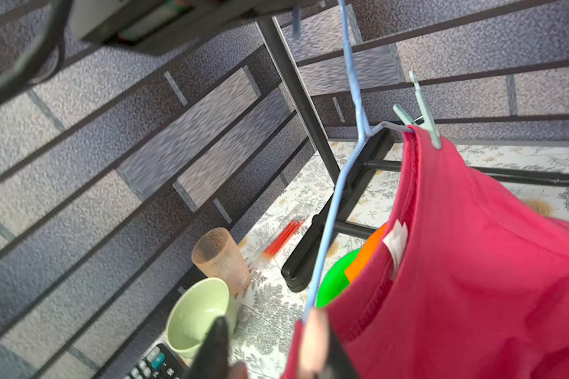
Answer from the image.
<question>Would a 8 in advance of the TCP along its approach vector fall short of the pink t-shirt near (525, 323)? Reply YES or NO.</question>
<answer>NO</answer>
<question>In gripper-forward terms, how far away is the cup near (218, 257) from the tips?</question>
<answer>It's 12.7 in.</answer>
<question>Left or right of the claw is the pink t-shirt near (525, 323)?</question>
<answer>Pretty sure it's right.</answer>
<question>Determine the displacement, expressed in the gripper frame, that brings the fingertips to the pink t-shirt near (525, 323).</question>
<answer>Go 8.6 in right, 5.6 in down and 4.4 in forward.</answer>
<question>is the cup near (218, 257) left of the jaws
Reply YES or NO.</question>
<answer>YES</answer>
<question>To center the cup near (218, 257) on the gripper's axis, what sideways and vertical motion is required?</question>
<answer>To line the gripper up with the cup near (218, 257) in its own frame, it should move 3.3 in left and 10.8 in down.</answer>
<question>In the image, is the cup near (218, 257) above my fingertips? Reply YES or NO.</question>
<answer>YES.</answer>
